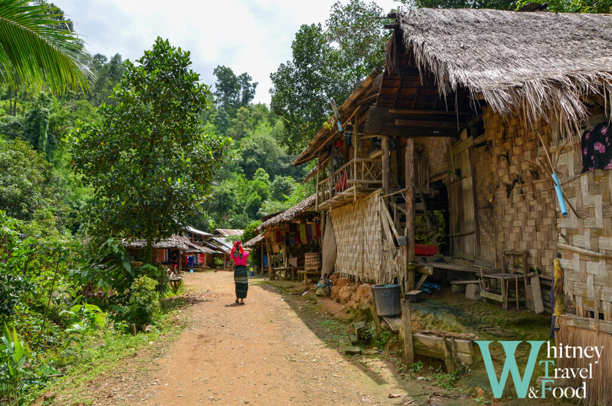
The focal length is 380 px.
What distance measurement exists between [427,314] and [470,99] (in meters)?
3.89

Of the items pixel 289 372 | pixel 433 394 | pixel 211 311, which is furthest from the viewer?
pixel 211 311

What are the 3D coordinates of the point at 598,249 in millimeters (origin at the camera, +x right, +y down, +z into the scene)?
(2967, 470, 3834)

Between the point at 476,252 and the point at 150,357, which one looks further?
the point at 476,252

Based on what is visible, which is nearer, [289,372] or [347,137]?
[289,372]

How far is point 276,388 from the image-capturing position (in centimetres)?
511

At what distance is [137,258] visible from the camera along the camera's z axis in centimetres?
1402

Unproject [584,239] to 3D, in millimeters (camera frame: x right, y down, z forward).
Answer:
(2935, 387, 3979)

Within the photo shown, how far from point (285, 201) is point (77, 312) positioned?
32.9m

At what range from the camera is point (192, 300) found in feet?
41.5

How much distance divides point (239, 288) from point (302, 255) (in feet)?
25.6

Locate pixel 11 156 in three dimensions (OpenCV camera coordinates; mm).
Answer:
(-13104, -2062, 16828)

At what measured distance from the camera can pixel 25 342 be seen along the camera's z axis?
5.88 meters

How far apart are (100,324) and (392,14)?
6.68 m

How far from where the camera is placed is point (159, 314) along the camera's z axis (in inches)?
378

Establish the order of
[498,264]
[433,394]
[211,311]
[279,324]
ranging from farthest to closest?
1. [211,311]
2. [279,324]
3. [498,264]
4. [433,394]

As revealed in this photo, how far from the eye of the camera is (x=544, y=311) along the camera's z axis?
5.79m

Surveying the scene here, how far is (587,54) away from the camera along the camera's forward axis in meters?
5.27

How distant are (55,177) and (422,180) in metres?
19.8

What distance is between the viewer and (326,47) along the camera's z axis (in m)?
19.6

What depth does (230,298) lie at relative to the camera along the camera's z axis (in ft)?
42.9

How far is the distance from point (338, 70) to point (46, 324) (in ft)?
55.6
